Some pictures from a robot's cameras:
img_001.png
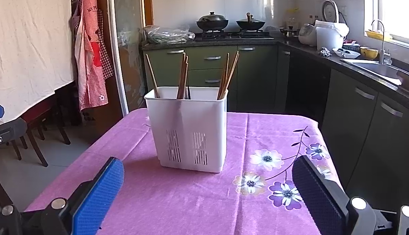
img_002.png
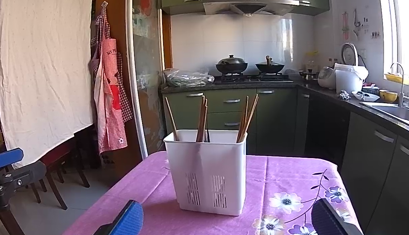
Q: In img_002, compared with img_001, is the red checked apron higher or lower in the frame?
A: lower
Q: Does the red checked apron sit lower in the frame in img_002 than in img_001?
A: yes
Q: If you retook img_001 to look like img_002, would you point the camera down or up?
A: up
